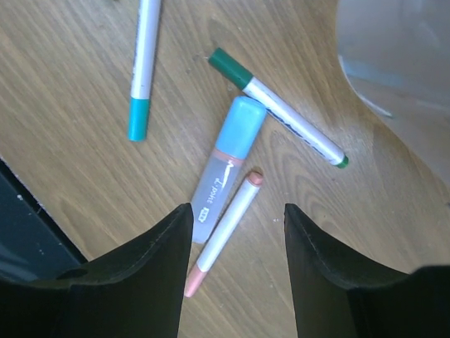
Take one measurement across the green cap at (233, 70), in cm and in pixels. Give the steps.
True size: about 2.9 cm
Opposite edges: (213, 54), (248, 83)
Apparent size = sqrt((248 - 213)^2 + (83 - 54)^2) = 45 px
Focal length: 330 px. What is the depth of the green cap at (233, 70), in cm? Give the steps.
Distance from the camera = focal length * true size / apparent size = 330 * 2.9 / 45 = 21.3 cm
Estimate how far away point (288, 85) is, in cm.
22.6
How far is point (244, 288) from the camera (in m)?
0.284
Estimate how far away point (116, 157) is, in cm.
24.2
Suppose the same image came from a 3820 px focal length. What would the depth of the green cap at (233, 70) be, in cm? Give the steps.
Distance from the camera = focal length * true size / apparent size = 3820 * 2.9 / 45 = 246.2 cm
